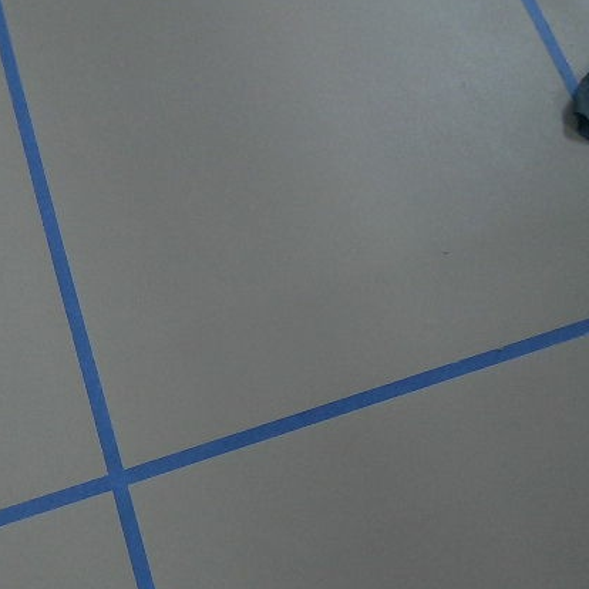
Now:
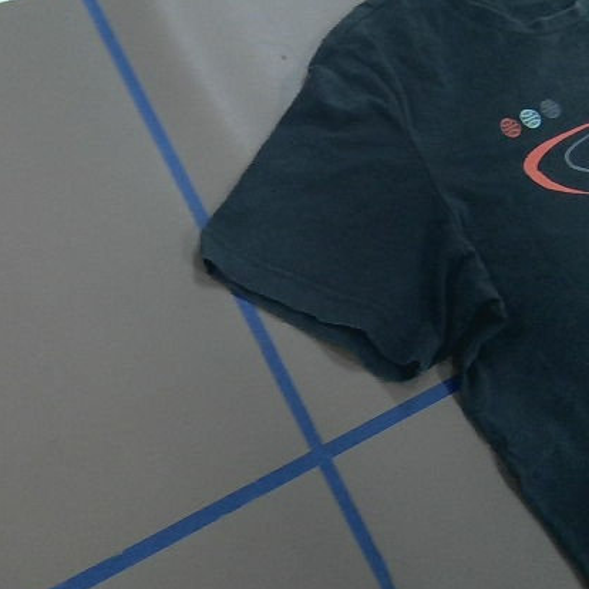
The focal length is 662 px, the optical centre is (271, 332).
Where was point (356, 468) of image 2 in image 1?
out of view
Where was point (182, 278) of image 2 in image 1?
[554, 132]
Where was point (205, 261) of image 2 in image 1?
[579, 117]
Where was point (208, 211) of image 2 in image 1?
[576, 76]
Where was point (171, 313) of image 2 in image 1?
[544, 161]
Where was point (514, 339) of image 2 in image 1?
out of view
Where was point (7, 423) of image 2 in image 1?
[409, 236]
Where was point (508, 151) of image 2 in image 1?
out of view
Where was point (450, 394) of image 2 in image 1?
out of view
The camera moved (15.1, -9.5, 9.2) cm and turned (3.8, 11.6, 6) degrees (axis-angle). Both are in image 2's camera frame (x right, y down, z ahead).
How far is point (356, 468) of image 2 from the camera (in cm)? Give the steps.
Same point in image 1: out of view, so can't triangulate
Estimated depth ≈ 42.1 cm
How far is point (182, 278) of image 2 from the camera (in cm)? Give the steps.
Same point in image 1: (554, 132)
Lens distortion: small
With the camera's turn undone = (554, 132) rotated by (-3.8, -11.6, -6) degrees = (385, 170)
Shift in x = 385 - 182 = 203 px
Pixels from centre = 385 - 271 = 114 px
Depth = (focal length * move right - pixels from centre * move ahead) / shift = (662 * 15.1 - 114 * 9.2) / 203 = (9996.2 - 1048.8) / 203 = 8947.4 / 203 = 44.1 cm
